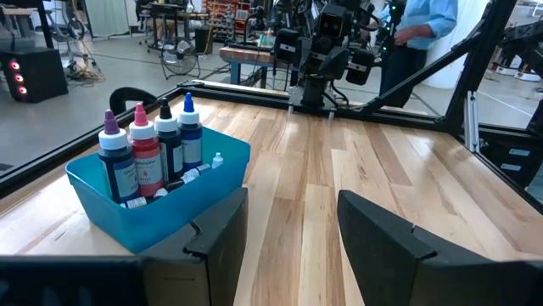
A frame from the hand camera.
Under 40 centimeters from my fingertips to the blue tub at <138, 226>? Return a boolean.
true
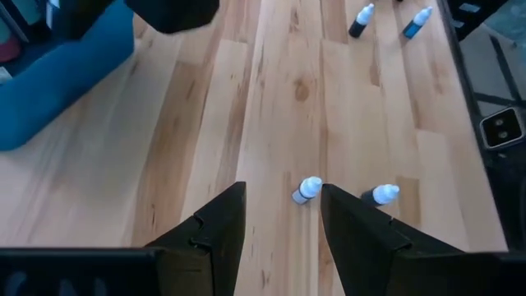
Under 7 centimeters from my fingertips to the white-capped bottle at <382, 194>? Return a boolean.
false
